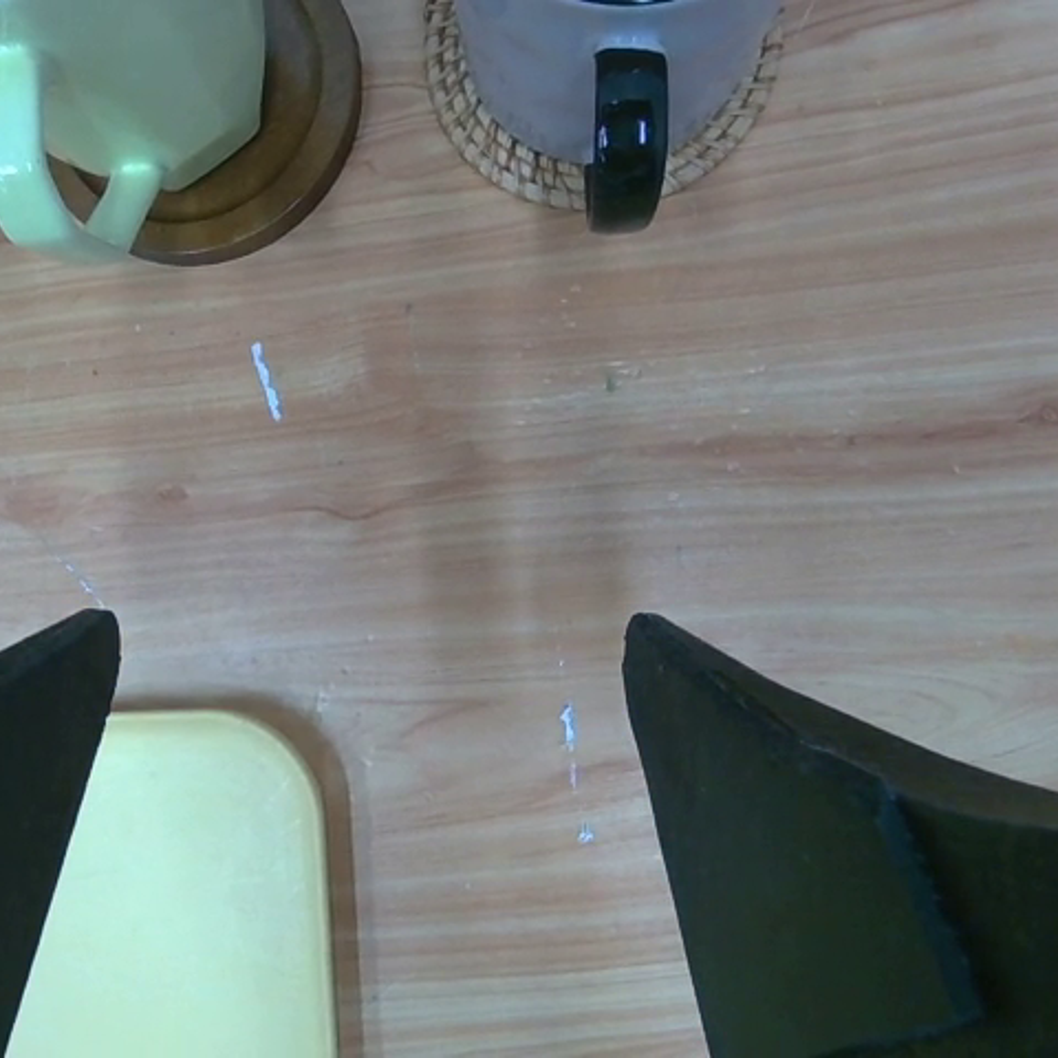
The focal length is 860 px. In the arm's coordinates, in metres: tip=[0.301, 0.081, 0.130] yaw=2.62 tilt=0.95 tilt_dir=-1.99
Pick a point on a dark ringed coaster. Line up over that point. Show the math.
Dark ringed coaster: at (289, 133)
Spot straight below the gripper: (434, 614)
Gap right in the image ~ -0.043 m
Gap up in the image ~ 0.149 m
Image right, in the arm's axes = (cos(yaw), sin(yaw)) = (cos(2.62), sin(2.62)) = (-0.867, 0.498)
Image up, in the arm's axes = (-sin(yaw), cos(yaw)) = (-0.498, -0.867)
Move = gap right * image right + gap up * image up = -0.043 * (-0.867, 0.498) + 0.149 * (-0.498, -0.867) = (-0.037, -0.151) m
Target = tip + move = (0.301, 0.081) + (-0.037, -0.151) = (0.264, -0.070) m
Length of the move = sqrt((-0.037)**2 + (-0.151)**2) = 0.155 m
Lined up before the move (within 0.02 m)? 0.155 >= 0.02, so no
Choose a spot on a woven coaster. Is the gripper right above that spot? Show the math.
Woven coaster: at (510, 155)
Spot straight below the gripper: (434, 614)
Gap right in the image ~ 0.025 m
Gap up in the image ~ 0.140 m
Image right, in the arm's axes = (cos(yaw), sin(yaw)) = (cos(2.62), sin(2.62)) = (-0.867, 0.498)
Image up, in the arm's axes = (-sin(yaw), cos(yaw)) = (-0.498, -0.867)
Move = gap right * image right + gap up * image up = 0.025 * (-0.867, 0.498) + 0.140 * (-0.498, -0.867) = (-0.091, -0.109) m
Target = tip + move = (0.301, 0.081) + (-0.091, -0.109) = (0.210, -0.028) m
Length of the move = sqrt((-0.091)**2 + (-0.109)**2) = 0.142 m
Lined up (within 0.02 m)? 0.142 >= 0.02, so no
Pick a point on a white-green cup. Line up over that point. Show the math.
White-green cup: at (124, 89)
Spot straight below the gripper: (434, 614)
Gap right in the image ~ -0.064 m
Gap up in the image ~ 0.125 m
Image right, in the arm's axes = (cos(yaw), sin(yaw)) = (cos(2.62), sin(2.62)) = (-0.867, 0.498)
Image up, in the arm's axes = (-sin(yaw), cos(yaw)) = (-0.498, -0.867)
Move = gap right * image right + gap up * image up = -0.064 * (-0.867, 0.498) + 0.125 * (-0.498, -0.867) = (-0.007, -0.140) m
Target = tip + move = (0.301, 0.081) + (-0.007, -0.140) = (0.294, -0.059) m
Length of the move = sqrt((-0.007)**2 + (-0.140)**2) = 0.140 m
Lined up before the move (within 0.02 m)? 0.140 >= 0.02, so no
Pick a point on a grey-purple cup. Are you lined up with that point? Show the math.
Grey-purple cup: at (587, 34)
Spot straight below the gripper: (434, 614)
Gap right in the image ~ 0.042 m
Gap up in the image ~ 0.126 m
Image right, in the arm's axes = (cos(yaw), sin(yaw)) = (cos(2.62), sin(2.62)) = (-0.867, 0.498)
Image up, in the arm's axes = (-sin(yaw), cos(yaw)) = (-0.498, -0.867)
Move = gap right * image right + gap up * image up = 0.042 * (-0.867, 0.498) + 0.126 * (-0.498, -0.867) = (-0.099, -0.088) m
Target = tip + move = (0.301, 0.081) + (-0.099, -0.088) = (0.202, -0.007) m
Length of the move = sqrt((-0.099)**2 + (-0.088)**2) = 0.132 m
Lined up (within 0.02 m)? 0.132 >= 0.02, so no
